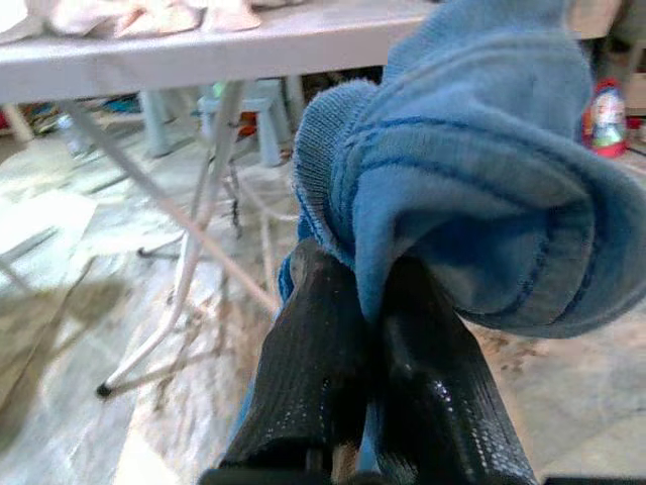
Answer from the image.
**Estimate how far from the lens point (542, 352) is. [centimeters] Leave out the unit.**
96.4

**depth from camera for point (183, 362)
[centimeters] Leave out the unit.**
99.6

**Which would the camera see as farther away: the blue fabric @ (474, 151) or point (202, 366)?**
point (202, 366)

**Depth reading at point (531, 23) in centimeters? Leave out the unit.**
7.8

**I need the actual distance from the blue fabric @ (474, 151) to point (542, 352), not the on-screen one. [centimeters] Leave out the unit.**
106.6

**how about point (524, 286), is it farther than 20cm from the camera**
No.

